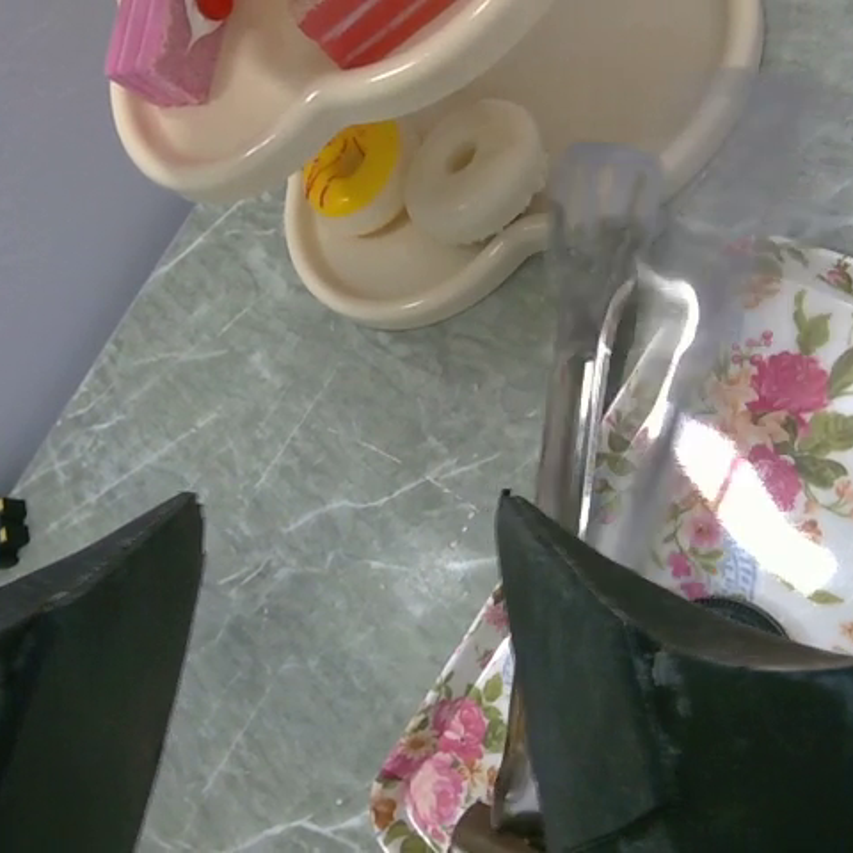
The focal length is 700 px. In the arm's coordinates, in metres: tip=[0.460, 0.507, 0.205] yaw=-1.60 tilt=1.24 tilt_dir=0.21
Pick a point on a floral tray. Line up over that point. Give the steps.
Floral tray: pixel (793, 516)
Going straight down, the gripper lands at: (601, 566)
Gap right in the picture ≈ 0.072 m
Gap up in the picture ≈ 0.014 m
Picture right, in the arm's axes = (cos(yaw), sin(yaw)) = (cos(-1.60), sin(-1.60)) = (-0.029, -1.000)
Picture up, in the arm's axes = (-sin(yaw), cos(yaw)) = (1.000, -0.029)
Move = gap right × picture right + gap up × picture up = 0.072 × (-0.029, -1.000) + 0.014 × (1.000, -0.029) = (0.012, -0.072) m
New position = tip + move = (0.460, 0.507) + (0.012, -0.072) = (0.472, 0.435) m
Distance to move = √(0.012² + (-0.072)²) = 0.073 m
Lined up already (within 0.02 m)? 0.073 ≥ 0.02, so no
